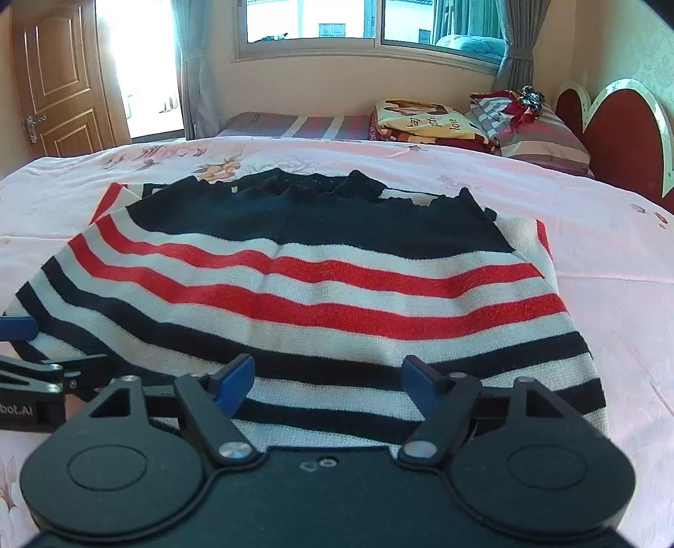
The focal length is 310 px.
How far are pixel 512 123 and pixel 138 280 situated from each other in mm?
1366

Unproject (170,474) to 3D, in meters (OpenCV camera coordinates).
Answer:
(-0.030, 0.035, 0.045)

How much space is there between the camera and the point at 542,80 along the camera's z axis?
1.237 m

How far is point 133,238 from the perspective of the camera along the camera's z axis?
262 millimetres

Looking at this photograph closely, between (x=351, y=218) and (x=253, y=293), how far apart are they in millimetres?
118

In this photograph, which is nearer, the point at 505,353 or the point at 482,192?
the point at 505,353

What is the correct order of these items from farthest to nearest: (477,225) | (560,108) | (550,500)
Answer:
(560,108), (477,225), (550,500)

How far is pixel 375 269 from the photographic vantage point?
8.74 inches

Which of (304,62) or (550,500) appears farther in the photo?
(304,62)

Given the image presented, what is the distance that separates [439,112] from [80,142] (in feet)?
7.560

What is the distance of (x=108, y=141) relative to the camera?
1.777 meters

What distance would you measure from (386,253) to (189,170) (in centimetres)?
32.3

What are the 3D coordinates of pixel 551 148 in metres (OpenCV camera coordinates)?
(0.882, -0.550, 0.931)

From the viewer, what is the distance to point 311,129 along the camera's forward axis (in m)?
1.417

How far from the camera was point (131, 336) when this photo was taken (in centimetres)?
18.1

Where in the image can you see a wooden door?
(59, 80)

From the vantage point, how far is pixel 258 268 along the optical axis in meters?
0.218

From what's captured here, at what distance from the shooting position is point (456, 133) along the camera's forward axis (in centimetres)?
107.6
